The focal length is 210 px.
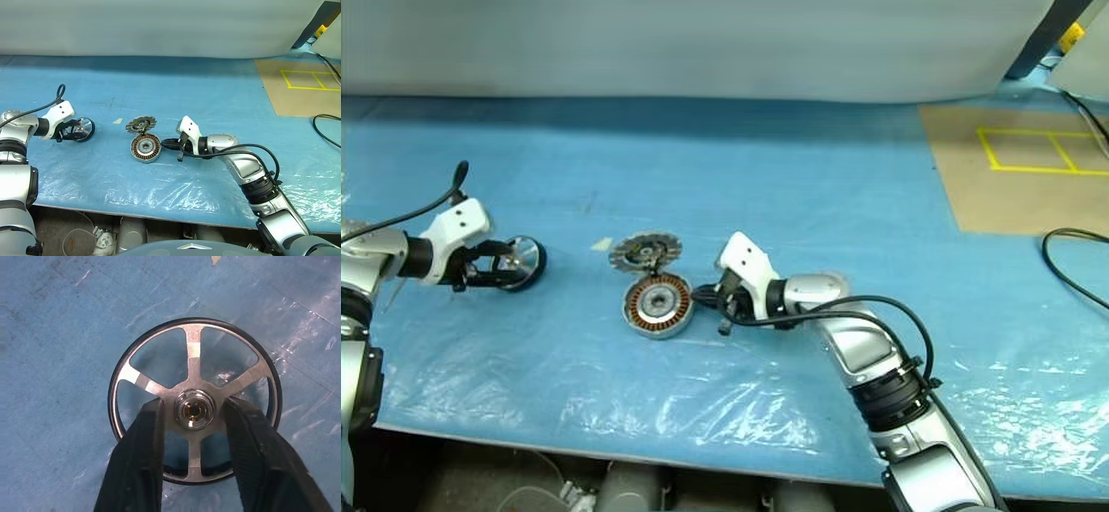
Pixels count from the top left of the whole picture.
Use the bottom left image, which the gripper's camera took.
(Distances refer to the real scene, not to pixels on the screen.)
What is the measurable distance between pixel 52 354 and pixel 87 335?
2.9 centimetres

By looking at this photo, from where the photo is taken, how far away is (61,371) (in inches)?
5.79

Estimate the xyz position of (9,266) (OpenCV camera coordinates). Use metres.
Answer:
(-0.130, -0.095, 0.165)

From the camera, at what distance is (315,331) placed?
5.05 inches

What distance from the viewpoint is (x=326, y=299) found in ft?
0.426

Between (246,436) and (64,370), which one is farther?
(64,370)

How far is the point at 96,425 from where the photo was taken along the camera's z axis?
0.448 feet

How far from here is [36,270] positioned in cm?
16.0

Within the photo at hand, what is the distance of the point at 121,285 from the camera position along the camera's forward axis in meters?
0.150

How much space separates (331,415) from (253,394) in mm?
47

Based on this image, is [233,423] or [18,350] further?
[18,350]

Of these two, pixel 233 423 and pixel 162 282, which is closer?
pixel 233 423

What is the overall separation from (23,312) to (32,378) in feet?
0.172

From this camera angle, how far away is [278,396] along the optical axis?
11.9 centimetres

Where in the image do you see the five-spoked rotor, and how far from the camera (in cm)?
(194, 363), 10.9 cm

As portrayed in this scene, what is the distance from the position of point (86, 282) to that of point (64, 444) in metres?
0.117

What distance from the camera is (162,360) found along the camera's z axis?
0.127 metres

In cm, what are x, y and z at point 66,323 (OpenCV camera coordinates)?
(-7.7, -4.6, 15.2)
